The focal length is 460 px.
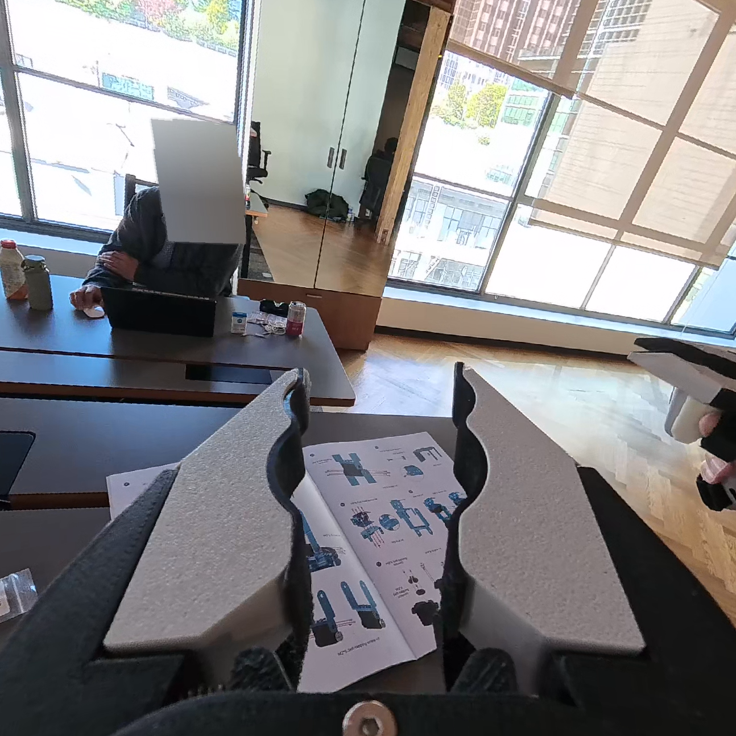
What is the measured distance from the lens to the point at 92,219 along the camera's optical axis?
10.402 ft

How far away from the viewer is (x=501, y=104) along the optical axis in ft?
11.395

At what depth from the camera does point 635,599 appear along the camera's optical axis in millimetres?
63

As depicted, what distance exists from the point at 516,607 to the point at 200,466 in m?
0.065

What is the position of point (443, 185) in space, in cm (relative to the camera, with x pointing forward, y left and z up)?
(366.5, -60.1, 137.0)

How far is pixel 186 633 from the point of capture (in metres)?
0.061

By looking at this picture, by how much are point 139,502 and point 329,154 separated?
2.904 metres

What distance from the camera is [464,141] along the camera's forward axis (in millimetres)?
3536

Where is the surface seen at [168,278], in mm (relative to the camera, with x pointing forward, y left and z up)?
(1874, 774, 332)

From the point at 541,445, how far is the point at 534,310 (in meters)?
4.608

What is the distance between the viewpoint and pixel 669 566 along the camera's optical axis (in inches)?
2.66

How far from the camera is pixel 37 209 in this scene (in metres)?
3.048

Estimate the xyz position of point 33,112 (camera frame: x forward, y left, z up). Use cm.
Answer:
(284.1, 188.5, 142.0)

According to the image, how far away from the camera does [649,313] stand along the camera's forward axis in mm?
4938

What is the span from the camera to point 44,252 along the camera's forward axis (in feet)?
9.339

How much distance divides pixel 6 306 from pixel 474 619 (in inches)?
73.17
